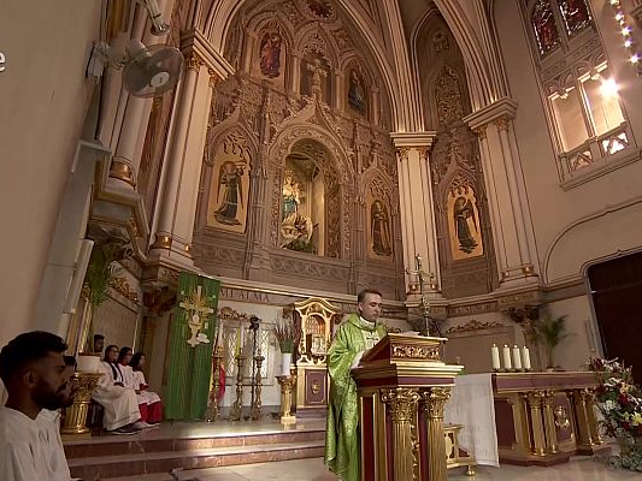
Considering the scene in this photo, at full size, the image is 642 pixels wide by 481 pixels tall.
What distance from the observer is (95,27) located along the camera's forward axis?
3.47 meters

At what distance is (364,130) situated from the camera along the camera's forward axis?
14.7 meters

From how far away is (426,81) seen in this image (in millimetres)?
15500

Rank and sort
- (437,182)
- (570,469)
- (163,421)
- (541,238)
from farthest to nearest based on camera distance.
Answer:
1. (437,182)
2. (541,238)
3. (163,421)
4. (570,469)

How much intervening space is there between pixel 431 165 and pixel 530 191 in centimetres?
377

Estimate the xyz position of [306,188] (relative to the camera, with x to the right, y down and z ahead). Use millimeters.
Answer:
(-454, -1783, 14095)

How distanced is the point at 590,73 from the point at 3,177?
13.3m

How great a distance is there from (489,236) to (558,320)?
11.0 ft

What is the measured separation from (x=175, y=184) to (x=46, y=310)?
6.43m

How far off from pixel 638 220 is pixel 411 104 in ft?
27.7

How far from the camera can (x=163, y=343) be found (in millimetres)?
8628

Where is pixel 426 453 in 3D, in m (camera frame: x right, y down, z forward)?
(0.86, 1.71, 3.26)

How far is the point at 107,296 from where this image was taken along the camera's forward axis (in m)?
7.18

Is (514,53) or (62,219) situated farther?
(514,53)

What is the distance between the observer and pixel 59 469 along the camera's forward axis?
218 centimetres

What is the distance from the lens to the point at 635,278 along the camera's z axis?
8.87 metres

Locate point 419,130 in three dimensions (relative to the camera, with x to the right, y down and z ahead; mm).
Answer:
(3579, -3961, 14610)

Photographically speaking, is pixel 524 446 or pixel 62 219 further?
pixel 524 446

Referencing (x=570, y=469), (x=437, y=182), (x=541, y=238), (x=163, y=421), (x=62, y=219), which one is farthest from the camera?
(x=437, y=182)

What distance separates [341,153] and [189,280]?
23.5 ft

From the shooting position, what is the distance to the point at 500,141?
1244cm

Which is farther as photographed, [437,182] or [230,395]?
[437,182]

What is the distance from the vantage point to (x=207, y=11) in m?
11.4
